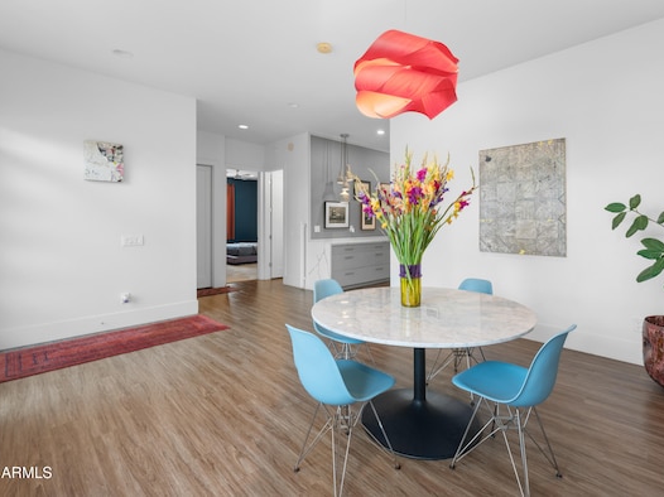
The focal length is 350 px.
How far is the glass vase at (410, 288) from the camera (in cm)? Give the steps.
Endpoints: (410, 264), (410, 307)
True size ~ 27.0 cm
Size in pixels = 307 - 264 = 43 px
Distance = focal length * true size / size in pixels = 350 * 27.0 / 43 = 219.8 cm
